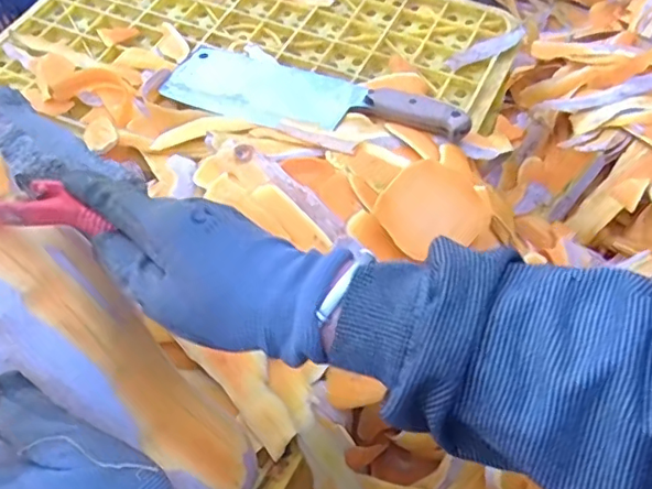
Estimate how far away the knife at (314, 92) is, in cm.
58.4
